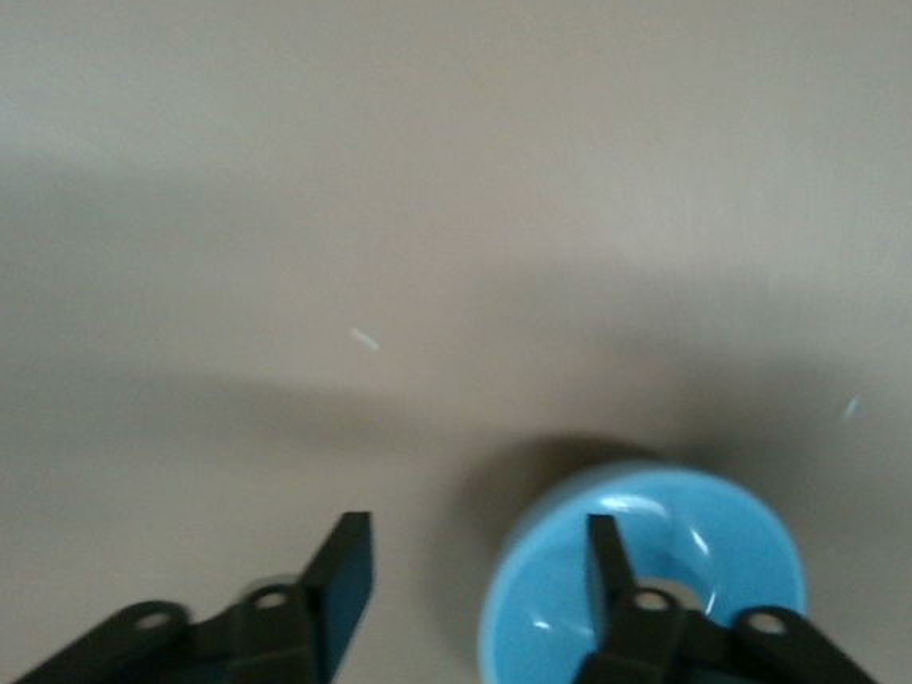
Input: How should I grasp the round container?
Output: Put one finger inside and the other outside, then pinch the rim gently.
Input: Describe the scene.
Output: Two black gripper fingers reach in from the bottom of the view over a smooth, greyish-beige surface. A glossy light blue bowl or cup sits at the lower right, partly hidden by the right finger. Soft shadows fall across the surface, which is otherwise mostly bare apart from a couple of small pale marks.
Input: How far is the blue bowl at (703, 546) laterally from where the fingertips are in cm? Positive means right.
Output: 9.0
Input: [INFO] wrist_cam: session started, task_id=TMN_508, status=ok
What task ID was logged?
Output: The logged task ID is TMN_508.
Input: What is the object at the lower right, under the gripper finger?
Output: It is a glossy light blue bowl or cup.
